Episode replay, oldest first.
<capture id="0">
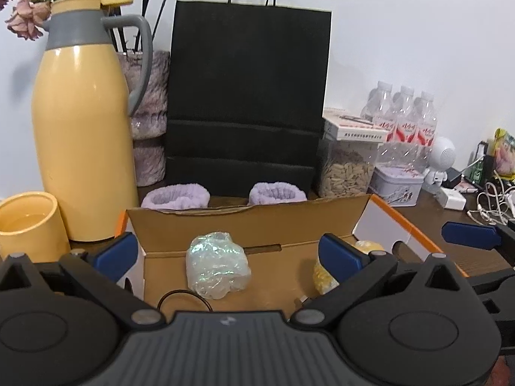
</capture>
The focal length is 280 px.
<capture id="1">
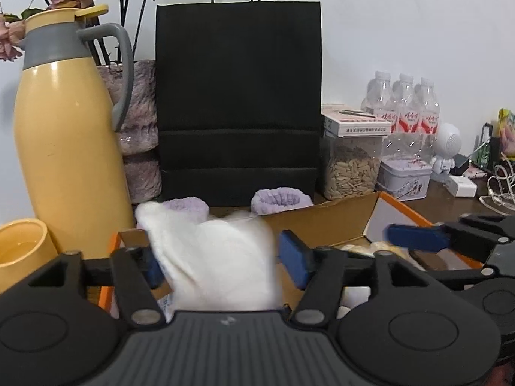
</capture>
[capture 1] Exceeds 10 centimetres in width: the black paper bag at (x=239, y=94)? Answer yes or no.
Yes.
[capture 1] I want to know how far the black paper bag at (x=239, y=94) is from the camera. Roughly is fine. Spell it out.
Forty-one centimetres.
